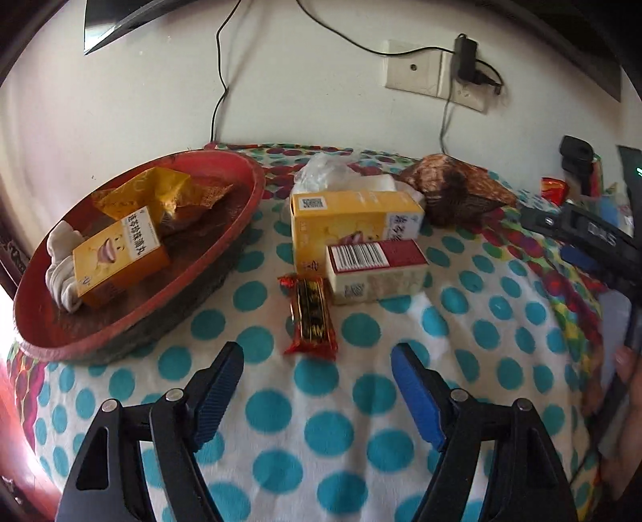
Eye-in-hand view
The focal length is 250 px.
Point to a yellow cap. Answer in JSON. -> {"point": null}
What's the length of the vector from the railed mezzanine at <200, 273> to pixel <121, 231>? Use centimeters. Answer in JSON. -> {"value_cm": null}
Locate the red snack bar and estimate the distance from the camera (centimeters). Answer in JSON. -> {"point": [312, 315], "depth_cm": 13.5}
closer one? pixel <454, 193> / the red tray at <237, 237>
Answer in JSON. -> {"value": "red tray at <237, 237>"}
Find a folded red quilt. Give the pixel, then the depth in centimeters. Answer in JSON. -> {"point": null, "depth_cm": null}
